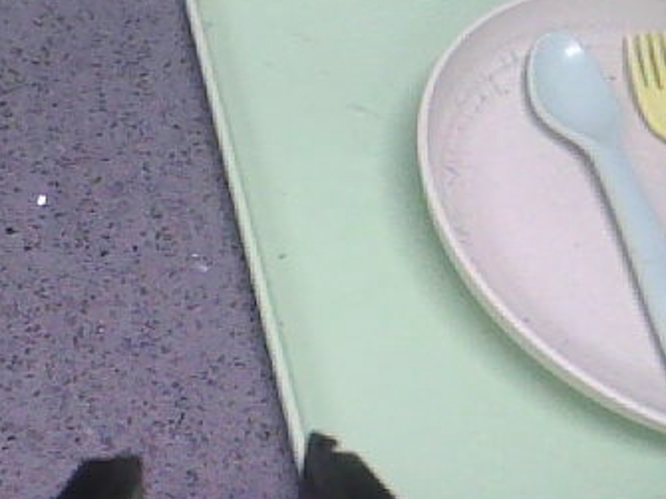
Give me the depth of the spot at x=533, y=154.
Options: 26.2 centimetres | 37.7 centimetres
37.7 centimetres
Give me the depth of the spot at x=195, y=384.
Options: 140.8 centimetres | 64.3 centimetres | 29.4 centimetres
29.4 centimetres
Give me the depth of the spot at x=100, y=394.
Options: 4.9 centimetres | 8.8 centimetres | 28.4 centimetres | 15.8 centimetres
28.4 centimetres
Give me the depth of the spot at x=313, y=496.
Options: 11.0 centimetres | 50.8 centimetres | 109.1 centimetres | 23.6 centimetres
11.0 centimetres
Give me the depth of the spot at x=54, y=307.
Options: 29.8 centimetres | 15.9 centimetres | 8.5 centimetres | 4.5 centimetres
29.8 centimetres
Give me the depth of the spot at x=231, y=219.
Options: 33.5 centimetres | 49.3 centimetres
33.5 centimetres
